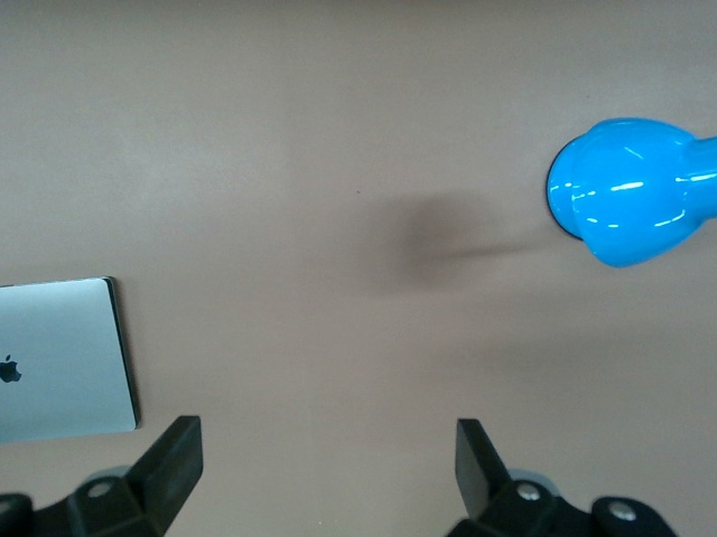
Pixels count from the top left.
[request] I want to know how far the point at x=318, y=365 is from the camera. (Unit: m) No need to be exact. Number only.
[reply] 0.58
[request] Is the point at x=431, y=141 less than 0.43 m out from the lens? Write 1 for yes and 0 for no.
[reply] 0
[request] How far are the point at x=682, y=83 and the point at x=646, y=52 from each other (m)? No need to be exact. Number only.
[reply] 0.06
[request] Less than 0.2 m from the camera: is that where the point at x=682, y=83 is? Write 1 for yes and 0 for no.
[reply] 0
